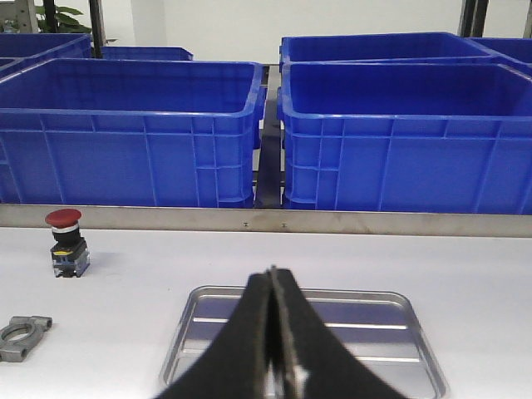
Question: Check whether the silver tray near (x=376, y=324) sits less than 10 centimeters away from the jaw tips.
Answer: no

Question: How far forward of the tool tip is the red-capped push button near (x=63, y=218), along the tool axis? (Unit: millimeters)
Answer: approximately 333 millimeters

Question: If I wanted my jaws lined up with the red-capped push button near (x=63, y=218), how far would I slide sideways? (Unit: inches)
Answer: left 9 inches

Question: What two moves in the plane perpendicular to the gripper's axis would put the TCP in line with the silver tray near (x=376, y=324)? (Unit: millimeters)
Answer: right 108 millimeters / down 201 millimeters

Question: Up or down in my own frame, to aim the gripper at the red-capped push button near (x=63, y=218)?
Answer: down

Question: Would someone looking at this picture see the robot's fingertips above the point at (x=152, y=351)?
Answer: yes

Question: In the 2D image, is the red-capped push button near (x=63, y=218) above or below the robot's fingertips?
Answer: above

